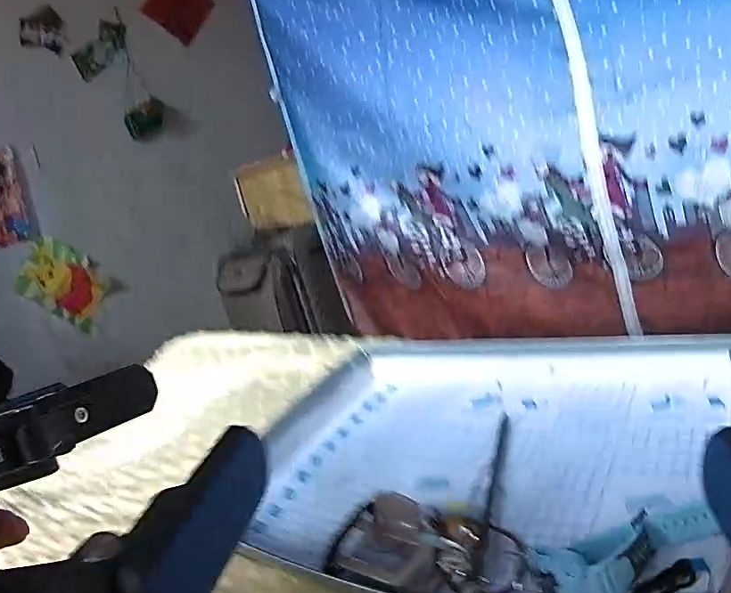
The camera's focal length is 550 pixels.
The point at (319, 294) is at a depth of 1.53 metres.
The point at (101, 107) is at a depth of 2.13 metres.
The point at (587, 265) is at a depth of 0.94 metres.
The point at (149, 172) is at a depth of 2.32 metres.
The point at (181, 519) is at a depth of 0.08 metres.
